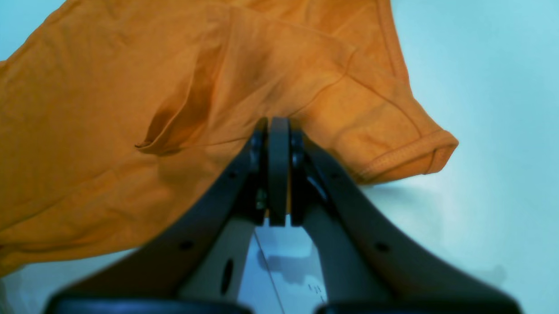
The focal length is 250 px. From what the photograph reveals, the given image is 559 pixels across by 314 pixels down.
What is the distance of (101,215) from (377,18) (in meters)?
0.301

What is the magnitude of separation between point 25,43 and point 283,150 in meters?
0.365

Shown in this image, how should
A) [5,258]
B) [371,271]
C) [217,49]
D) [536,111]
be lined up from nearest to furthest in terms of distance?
[371,271] < [536,111] < [217,49] < [5,258]

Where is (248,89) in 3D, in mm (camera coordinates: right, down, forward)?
(-25, -54, 199)

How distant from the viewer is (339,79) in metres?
0.179

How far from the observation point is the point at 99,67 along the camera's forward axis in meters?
0.249

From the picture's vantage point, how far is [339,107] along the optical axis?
0.177m

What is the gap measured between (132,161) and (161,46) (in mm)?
112

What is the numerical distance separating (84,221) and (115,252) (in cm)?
4.6

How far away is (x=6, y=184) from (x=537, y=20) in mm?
514

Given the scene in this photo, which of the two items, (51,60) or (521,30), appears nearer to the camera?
(521,30)

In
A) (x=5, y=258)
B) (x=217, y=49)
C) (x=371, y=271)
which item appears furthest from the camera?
(x=5, y=258)

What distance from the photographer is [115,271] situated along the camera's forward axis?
0.050 metres

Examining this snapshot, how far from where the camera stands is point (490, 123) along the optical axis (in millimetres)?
155

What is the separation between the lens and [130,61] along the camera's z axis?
0.783ft

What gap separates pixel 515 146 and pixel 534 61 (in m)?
0.053

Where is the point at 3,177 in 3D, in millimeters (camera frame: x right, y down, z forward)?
(-327, 24, 292)

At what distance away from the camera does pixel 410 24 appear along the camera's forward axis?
0.167m

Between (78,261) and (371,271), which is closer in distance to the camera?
(371,271)

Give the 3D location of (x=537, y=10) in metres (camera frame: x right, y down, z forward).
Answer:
(0.157, -0.090, 0.145)

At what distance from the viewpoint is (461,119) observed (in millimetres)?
160

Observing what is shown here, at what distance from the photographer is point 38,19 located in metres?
0.274

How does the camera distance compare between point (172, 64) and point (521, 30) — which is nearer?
point (521, 30)
